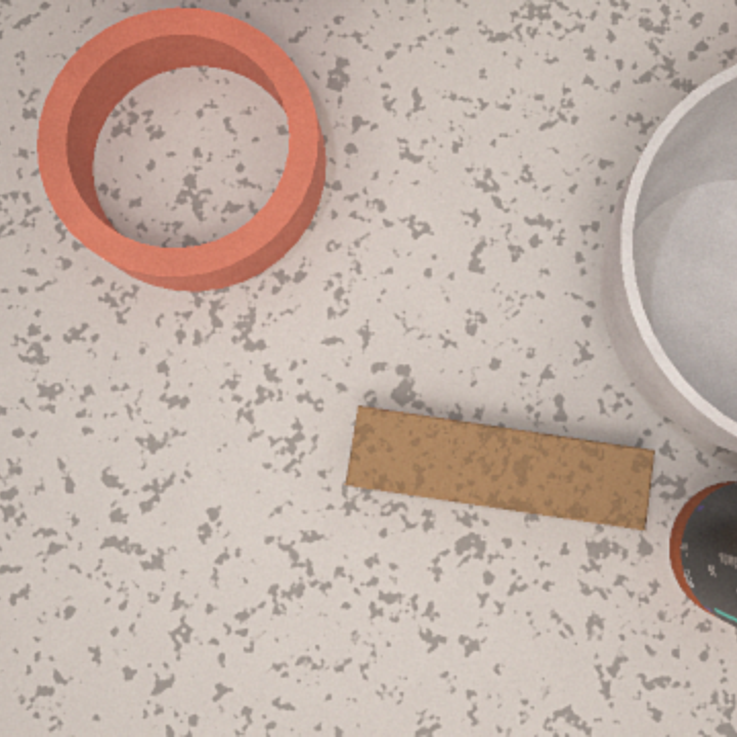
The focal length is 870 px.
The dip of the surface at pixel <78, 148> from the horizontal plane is 90°.
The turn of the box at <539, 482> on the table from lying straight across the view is 9°.
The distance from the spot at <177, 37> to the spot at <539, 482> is 7.8 inches.
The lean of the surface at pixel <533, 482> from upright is 90°.
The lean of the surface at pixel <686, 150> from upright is 10°.
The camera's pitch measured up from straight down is 8°.
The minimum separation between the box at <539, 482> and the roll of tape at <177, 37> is 2.4 inches.
